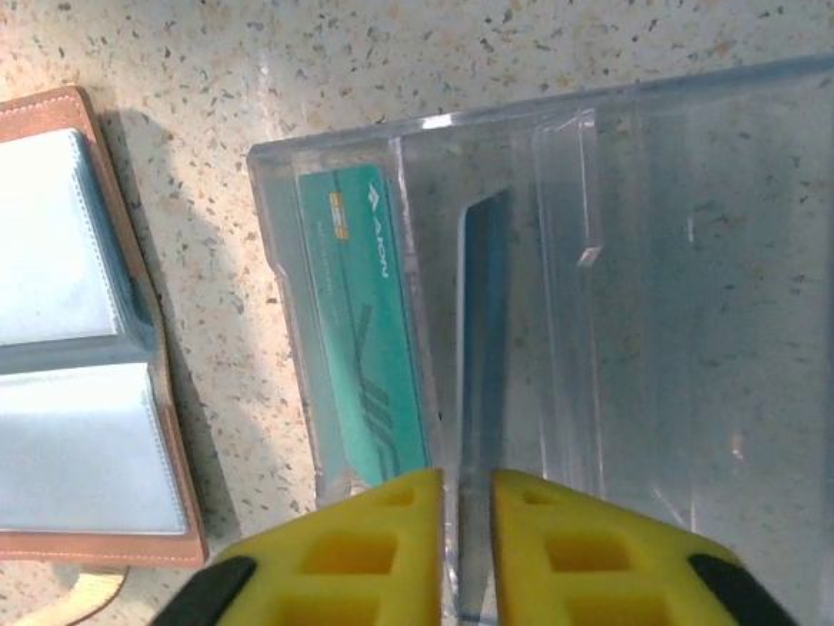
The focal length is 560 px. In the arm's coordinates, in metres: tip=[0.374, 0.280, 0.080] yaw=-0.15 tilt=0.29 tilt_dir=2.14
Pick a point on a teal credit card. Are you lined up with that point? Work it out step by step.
Teal credit card: pixel (369, 383)
Spot straight below the gripper: (509, 365)
Gap right in the image: about -0.030 m
Gap up in the image: about 0.004 m
Image right, in the arm's axes = (cos(yaw), sin(yaw)) = (cos(-0.15), sin(-0.15)) = (0.989, -0.149)
Image up, in the arm's axes = (-sin(yaw), cos(yaw)) = (0.149, 0.989)
Move = gap right * image right + gap up * image up = -0.030 * (0.989, -0.149) + 0.004 * (0.149, 0.989) = (-0.029, 0.008) m
Target = tip + move = (0.374, 0.280) + (-0.029, 0.008) = (0.345, 0.288) m
Length of the move = sqrt((-0.029)^2 + 0.008^2) = 0.030 m
Lined up (within 0.02 m)? 0.030 >= 0.02, so no
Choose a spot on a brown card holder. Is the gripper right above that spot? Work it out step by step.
Brown card holder: pixel (62, 107)
Spot straight below the gripper: (509, 365)
Gap right in the image: about -0.133 m
Gap up in the image: about 0.070 m
Image right, in the arm's axes = (cos(yaw), sin(yaw)) = (cos(-0.15), sin(-0.15)) = (0.989, -0.149)
Image up, in the arm's axes = (-sin(yaw), cos(yaw)) = (0.149, 0.989)
Move = gap right * image right + gap up * image up = -0.133 * (0.989, -0.149) + 0.070 * (0.149, 0.989) = (-0.121, 0.089) m
Target = tip + move = (0.374, 0.280) + (-0.121, 0.089) = (0.253, 0.369) m
Length of the move = sqrt((-0.121)^2 + 0.089^2) = 0.150 m
Lined up (within 0.02 m)? 0.150 >= 0.02, so no
